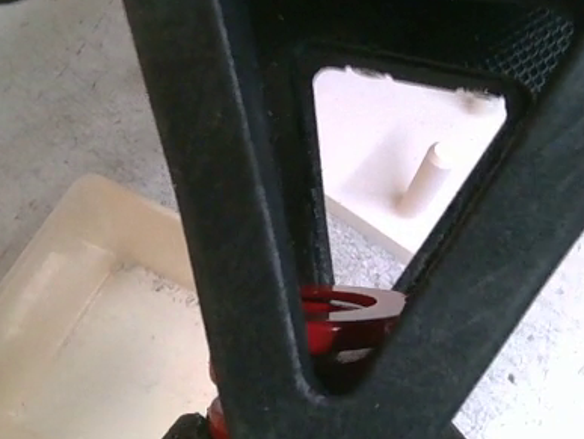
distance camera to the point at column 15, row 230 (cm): 30.7
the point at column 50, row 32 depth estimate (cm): 36.1
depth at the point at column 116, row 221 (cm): 26.6
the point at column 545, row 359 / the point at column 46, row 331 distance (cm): 24.9
